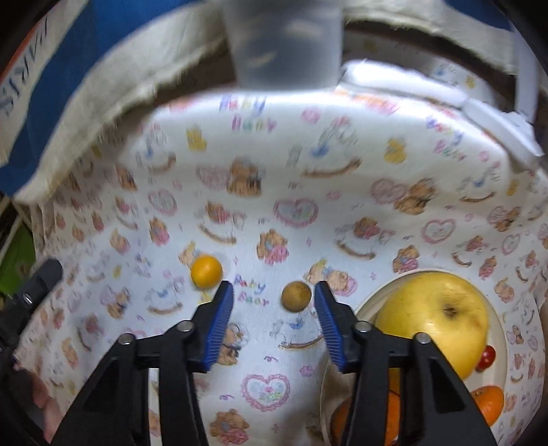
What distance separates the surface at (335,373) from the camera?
Its depth is about 0.115 metres.
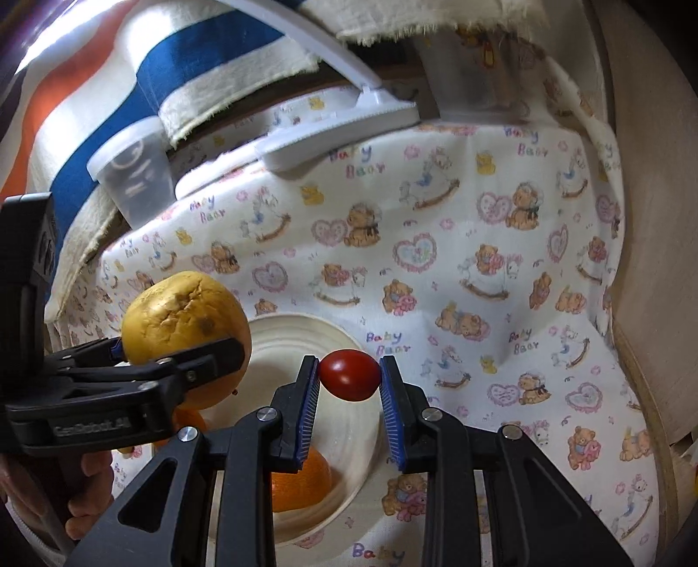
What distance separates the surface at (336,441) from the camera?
Its depth is about 0.159 metres.
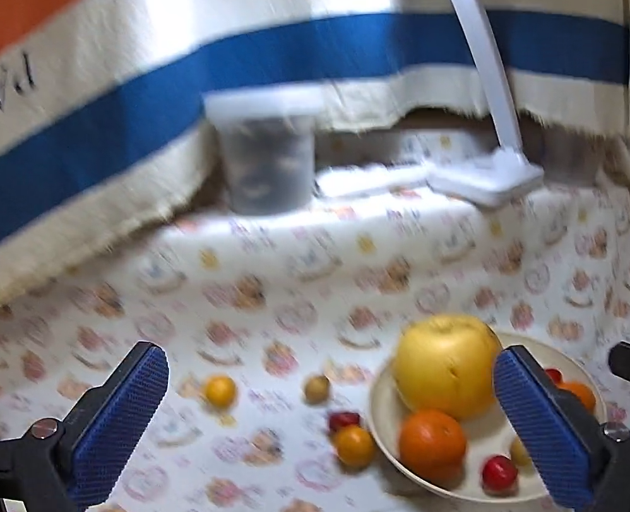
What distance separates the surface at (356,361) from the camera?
Its depth is about 0.360 metres.
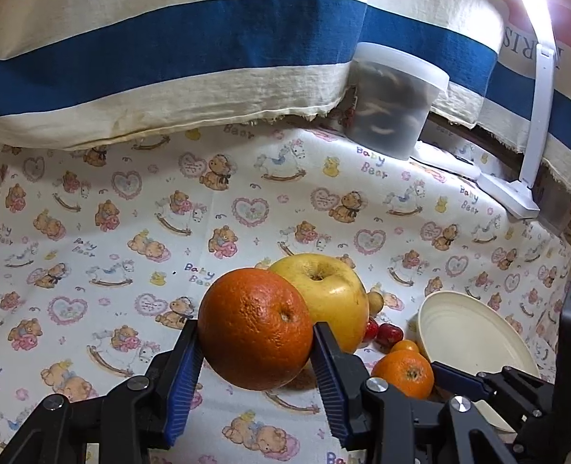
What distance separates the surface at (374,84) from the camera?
Its depth is about 0.256 metres.
